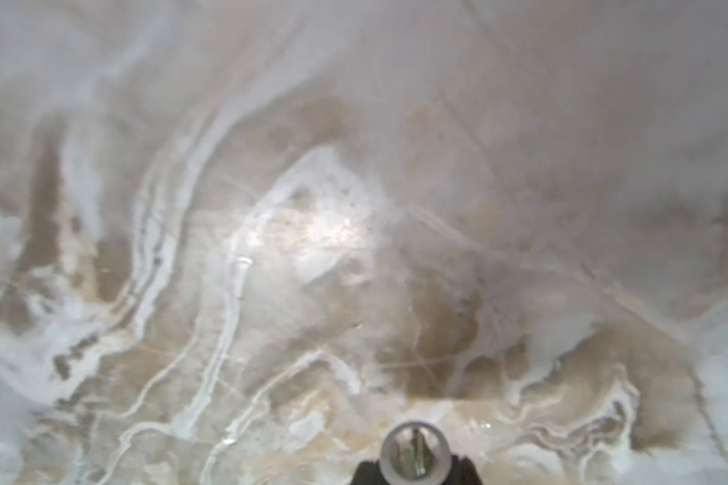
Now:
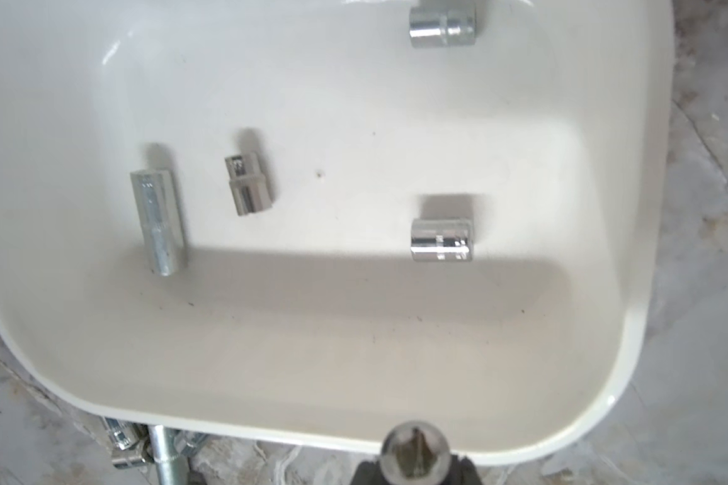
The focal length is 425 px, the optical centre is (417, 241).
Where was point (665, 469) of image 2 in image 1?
[561, 206]
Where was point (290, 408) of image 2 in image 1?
out of view
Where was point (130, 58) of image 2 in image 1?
out of view
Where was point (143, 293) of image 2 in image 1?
out of view
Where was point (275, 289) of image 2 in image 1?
out of view
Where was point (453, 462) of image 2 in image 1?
on the gripper
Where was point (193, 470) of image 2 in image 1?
out of view
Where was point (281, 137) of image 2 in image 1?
out of view
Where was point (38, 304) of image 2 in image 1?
out of view
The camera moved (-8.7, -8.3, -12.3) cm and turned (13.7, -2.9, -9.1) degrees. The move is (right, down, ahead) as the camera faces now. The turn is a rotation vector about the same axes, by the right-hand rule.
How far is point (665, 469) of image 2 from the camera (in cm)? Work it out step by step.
Same point in image 1: (561, 206)
Lens distortion: small, but non-square pixels can throw off triangulation
Estimated depth ≈ 20.0 cm
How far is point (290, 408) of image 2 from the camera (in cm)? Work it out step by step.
Same point in image 1: out of view, so can't triangulate
Estimated depth ≈ 16.4 cm
